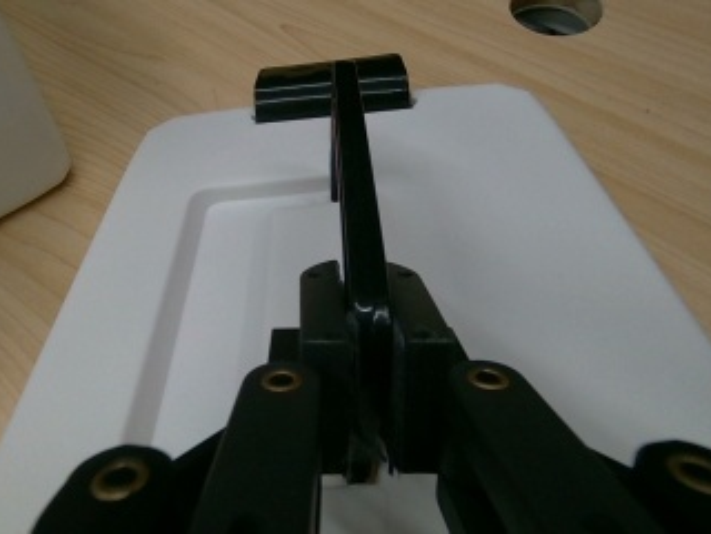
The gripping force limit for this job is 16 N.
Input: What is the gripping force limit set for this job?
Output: 16 N
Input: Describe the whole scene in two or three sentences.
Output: A black gripper is holding a glossy black T-shaped object by its stem. Beneath it is a flat white panel with a recessed outline, resting on a light wood-grain surface. Part of another pale object shows at the left, and there is a round hole in the surface at the upper right.
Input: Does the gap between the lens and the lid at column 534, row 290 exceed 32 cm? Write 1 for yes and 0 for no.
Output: 0
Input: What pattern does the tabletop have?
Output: Light wood grain
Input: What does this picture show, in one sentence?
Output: A black robotic gripper holds a shiny black T-shaped piece over a white panel on a wooden-looking table.
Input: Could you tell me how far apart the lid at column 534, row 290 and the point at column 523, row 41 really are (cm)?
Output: 16.3
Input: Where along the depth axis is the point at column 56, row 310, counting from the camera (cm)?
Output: 20.2
